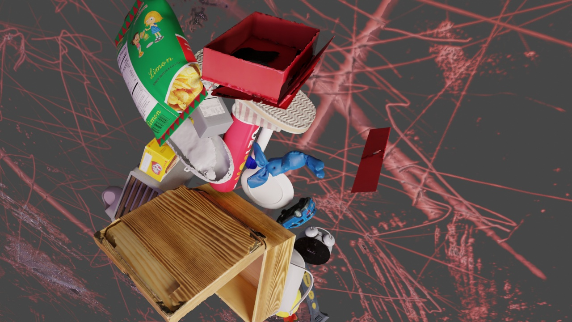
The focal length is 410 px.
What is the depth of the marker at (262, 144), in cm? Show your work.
Edge pixels: (268, 128), (249, 168)
Real size across the line of sight ≈ 9.7 cm
Size in the image = sqrt((268 - 249)^2 + (168 - 128)^2) = 44 px
Distance = focal length * real size / size in the image = 410 * 9.7 / 44 = 90.4 cm
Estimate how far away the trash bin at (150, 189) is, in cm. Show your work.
Edge pixels: (109, 215), (192, 173)
Real size across the line of sight ≈ 24.0 cm
Size in the image = sqrt((192 - 109)^2 + (215 - 173)^2) = 93 px
Distance = focal length * real size / size in the image = 410 * 24.0 / 93 = 105.8 cm
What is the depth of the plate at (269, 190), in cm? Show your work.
Edge pixels: (242, 188), (293, 188)
Real size across the line of sight ≈ 12.3 cm
Size in the image = 293 - 242 = 51 px
Distance = focal length * real size / size in the image = 410 * 12.3 / 51 = 98.9 cm
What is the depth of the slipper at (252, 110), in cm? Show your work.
Edge pixels: (197, 63), (316, 112)
Real size across the line of sight ≈ 24.7 cm
Size in the image = sqrt((316 - 197)^2 + (112 - 63)^2) = 129 px
Distance = focal length * real size / size in the image = 410 * 24.7 / 129 = 78.5 cm
